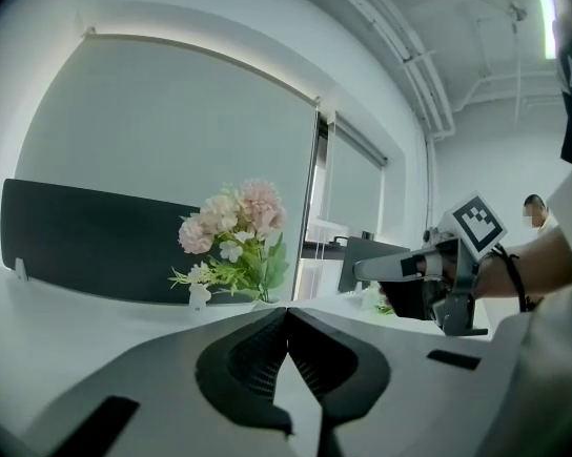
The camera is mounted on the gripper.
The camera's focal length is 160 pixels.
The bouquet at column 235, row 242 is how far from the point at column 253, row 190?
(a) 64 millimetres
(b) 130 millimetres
a

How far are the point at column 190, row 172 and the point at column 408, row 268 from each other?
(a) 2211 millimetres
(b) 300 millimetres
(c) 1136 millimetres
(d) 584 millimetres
d

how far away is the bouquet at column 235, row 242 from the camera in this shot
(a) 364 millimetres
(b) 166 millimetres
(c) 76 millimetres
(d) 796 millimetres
b

